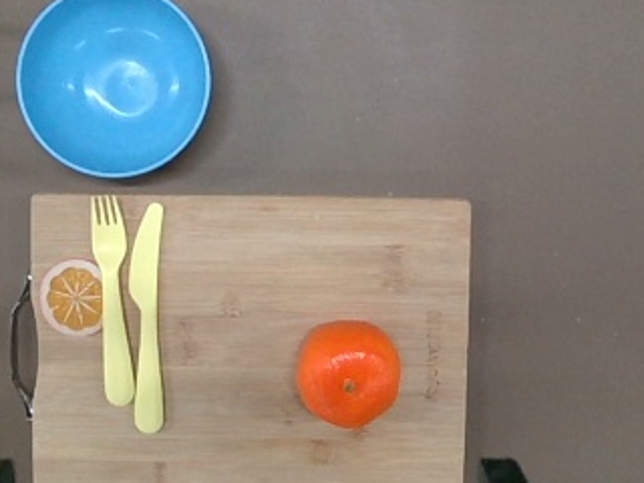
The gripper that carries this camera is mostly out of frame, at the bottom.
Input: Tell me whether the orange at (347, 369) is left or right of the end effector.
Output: right
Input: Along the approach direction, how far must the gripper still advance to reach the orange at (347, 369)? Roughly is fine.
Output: 358 mm
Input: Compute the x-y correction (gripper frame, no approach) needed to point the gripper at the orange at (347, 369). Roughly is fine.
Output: right by 43 mm, down by 97 mm
